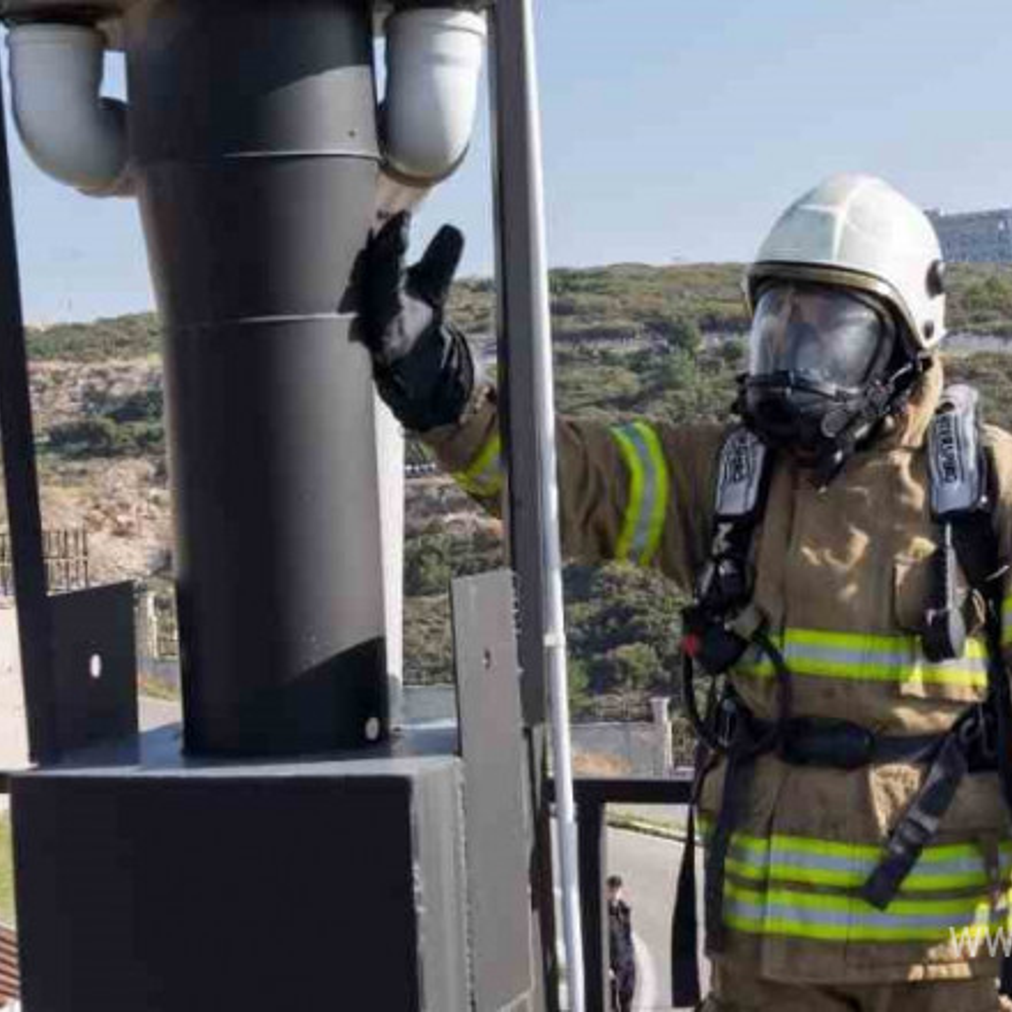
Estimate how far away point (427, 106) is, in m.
2.957
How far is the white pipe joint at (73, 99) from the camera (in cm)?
297.3
